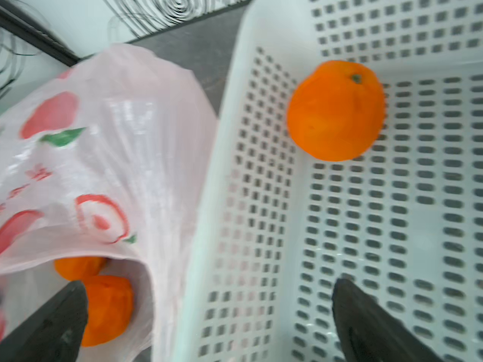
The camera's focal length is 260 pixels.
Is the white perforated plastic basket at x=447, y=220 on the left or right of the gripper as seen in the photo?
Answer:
right
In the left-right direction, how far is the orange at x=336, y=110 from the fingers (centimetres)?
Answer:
right: 9.0 cm
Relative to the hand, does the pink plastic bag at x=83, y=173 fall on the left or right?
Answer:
left
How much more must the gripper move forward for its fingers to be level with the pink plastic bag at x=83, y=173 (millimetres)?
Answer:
around 122 mm
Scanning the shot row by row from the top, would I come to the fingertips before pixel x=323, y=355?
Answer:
yes
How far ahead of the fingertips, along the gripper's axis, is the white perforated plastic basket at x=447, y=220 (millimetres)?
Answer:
around 84 mm
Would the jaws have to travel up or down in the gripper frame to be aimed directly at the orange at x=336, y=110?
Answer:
up
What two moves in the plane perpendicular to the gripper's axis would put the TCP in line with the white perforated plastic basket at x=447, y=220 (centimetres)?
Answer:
right: 17.3 cm; down: 4.2 cm
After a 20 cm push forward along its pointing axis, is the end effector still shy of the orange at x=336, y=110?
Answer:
no
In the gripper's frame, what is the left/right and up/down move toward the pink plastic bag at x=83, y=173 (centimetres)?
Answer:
left: 11.1 cm; down: 2.9 cm
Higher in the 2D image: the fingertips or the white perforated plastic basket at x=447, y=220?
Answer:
the white perforated plastic basket at x=447, y=220
